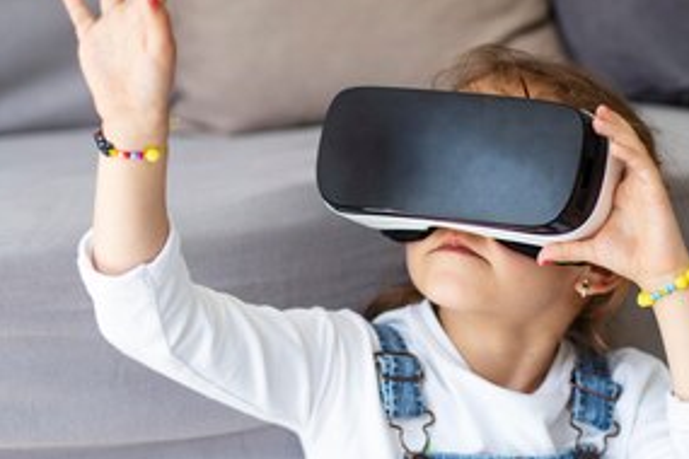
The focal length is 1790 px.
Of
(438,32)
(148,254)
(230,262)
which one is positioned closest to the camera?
(148,254)

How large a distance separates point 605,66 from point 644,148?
0.77 m

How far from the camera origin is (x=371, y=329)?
52.5 inches

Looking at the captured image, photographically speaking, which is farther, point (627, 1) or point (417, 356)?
point (627, 1)

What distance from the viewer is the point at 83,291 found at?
1.39 metres

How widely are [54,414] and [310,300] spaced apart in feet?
0.76

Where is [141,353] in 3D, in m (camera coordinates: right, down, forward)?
(-0.13, 0.08, 1.19)

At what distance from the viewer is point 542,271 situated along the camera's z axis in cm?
129

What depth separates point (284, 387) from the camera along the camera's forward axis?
1.27 m

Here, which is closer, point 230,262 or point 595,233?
point 595,233

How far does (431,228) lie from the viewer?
4.21ft

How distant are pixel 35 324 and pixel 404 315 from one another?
0.28 m

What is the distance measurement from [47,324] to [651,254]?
0.47m

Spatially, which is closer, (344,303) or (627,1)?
(344,303)

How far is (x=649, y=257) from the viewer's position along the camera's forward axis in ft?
3.98

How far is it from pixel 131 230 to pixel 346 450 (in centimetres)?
25

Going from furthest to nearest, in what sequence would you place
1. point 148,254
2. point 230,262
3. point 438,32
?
point 438,32 → point 230,262 → point 148,254

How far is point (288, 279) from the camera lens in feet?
4.80

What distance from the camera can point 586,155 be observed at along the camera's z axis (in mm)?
1190

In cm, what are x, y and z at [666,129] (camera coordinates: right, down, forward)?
(32, -10, 179)

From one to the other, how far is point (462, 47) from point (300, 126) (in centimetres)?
19

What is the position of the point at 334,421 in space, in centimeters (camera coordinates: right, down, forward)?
(-1, 14, 129)

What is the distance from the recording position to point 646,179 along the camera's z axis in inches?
47.4
